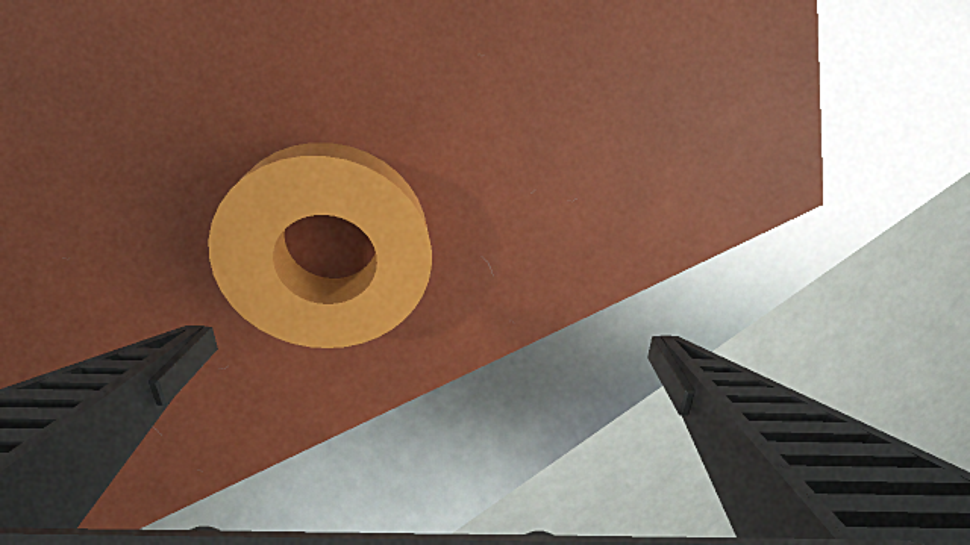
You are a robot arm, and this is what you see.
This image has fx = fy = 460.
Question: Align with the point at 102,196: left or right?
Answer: left

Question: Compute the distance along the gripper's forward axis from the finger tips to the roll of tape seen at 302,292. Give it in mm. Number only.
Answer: 44

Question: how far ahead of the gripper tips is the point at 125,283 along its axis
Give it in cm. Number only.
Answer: 4.8

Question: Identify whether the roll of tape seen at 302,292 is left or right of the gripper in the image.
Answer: left

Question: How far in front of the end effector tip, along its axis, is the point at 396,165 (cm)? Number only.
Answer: 6.5

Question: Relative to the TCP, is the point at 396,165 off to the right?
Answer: no

